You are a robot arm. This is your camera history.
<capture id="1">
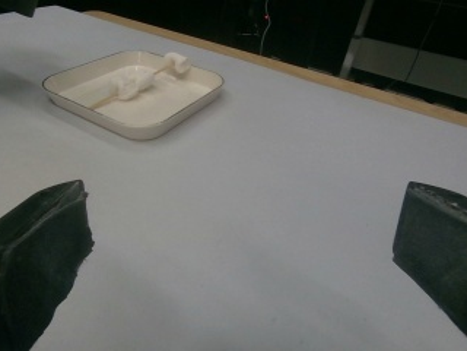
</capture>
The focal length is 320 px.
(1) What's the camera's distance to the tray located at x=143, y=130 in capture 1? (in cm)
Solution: 26.4 cm.
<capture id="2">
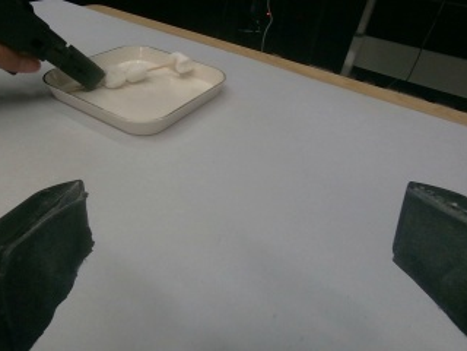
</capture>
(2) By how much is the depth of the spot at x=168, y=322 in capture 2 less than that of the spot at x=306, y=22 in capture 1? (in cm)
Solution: 147.6 cm.
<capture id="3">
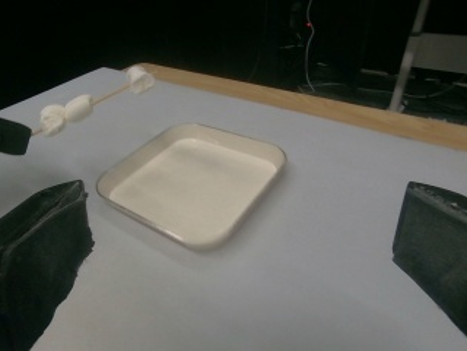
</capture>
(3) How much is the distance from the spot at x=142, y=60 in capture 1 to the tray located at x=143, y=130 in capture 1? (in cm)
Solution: 17.6 cm.
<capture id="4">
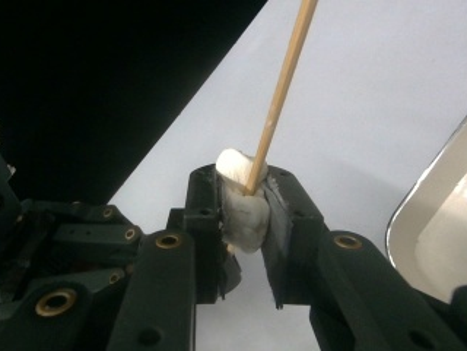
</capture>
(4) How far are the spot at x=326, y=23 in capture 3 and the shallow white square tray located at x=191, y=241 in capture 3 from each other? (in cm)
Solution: 172.8 cm.
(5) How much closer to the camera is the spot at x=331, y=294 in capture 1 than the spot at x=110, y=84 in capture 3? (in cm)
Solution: 37.1 cm.
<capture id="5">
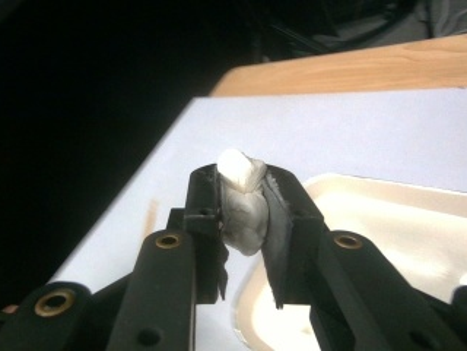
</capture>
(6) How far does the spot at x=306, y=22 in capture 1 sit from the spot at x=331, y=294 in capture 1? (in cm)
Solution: 170.2 cm.
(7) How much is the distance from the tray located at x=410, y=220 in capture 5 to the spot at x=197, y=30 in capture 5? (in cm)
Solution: 114.2 cm.
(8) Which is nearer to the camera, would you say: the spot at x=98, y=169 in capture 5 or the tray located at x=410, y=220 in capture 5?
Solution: The tray located at x=410, y=220 in capture 5.
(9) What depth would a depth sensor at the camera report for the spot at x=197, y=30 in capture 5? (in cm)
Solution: 118.2 cm.
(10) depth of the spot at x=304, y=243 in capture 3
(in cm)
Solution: 25.6 cm.
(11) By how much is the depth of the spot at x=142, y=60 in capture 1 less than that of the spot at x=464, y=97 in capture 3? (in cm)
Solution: 132.7 cm.
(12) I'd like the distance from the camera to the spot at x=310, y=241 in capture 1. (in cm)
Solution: 21.0 cm.
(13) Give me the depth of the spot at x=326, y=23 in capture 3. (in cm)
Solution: 167.0 cm.
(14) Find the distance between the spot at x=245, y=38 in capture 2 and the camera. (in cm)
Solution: 181.4 cm.
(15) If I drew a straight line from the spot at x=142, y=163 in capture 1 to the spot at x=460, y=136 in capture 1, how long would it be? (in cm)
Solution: 32.4 cm.
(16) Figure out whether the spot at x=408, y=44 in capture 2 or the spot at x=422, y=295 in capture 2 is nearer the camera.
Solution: The spot at x=422, y=295 in capture 2.
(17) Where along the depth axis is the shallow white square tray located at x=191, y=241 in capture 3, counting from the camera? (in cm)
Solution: 24.2 cm.
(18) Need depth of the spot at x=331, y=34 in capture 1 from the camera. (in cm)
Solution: 160.7 cm.
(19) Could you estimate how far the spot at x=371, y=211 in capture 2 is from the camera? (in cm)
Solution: 23.8 cm.
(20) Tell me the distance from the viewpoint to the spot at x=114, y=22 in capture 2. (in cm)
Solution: 51.9 cm.
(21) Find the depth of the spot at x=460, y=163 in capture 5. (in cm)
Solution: 23.9 cm.
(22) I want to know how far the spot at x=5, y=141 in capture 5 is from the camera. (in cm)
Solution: 82.5 cm.
